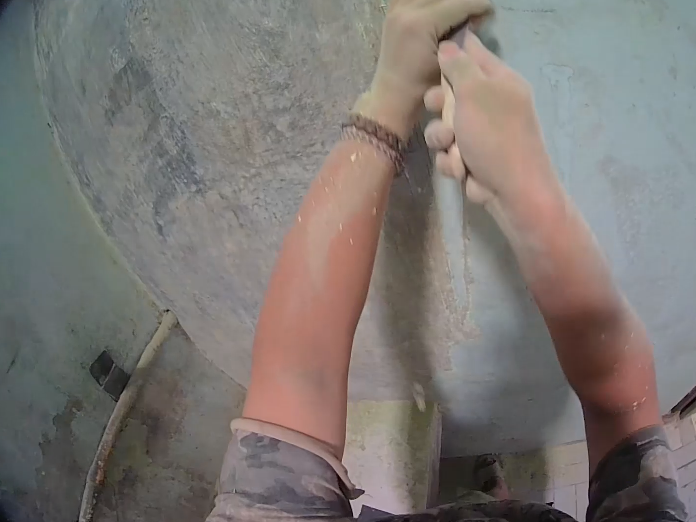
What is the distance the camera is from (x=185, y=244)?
0.487 m

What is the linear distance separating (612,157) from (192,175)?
0.543 meters

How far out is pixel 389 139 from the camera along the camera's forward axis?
208mm

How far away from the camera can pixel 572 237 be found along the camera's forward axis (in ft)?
0.426

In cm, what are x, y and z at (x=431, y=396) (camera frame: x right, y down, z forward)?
(19.4, 33.1, 66.4)

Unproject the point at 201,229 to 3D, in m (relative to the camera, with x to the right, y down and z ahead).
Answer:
(-0.239, -0.049, 0.450)

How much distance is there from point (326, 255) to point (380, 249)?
0.665ft

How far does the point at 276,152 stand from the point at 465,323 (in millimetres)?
381

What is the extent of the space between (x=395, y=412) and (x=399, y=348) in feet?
0.904

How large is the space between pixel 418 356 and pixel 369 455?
323 millimetres

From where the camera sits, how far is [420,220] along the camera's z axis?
35.8 cm

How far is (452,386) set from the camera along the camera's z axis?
24.42 inches

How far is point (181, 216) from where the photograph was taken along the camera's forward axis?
1.452 ft

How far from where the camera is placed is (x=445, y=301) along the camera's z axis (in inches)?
17.26

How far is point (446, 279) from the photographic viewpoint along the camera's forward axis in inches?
16.10

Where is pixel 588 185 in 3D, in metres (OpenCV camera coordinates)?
(0.272, -0.088, 0.260)

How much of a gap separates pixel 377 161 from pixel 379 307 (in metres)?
0.307

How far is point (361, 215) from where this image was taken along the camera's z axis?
0.688ft
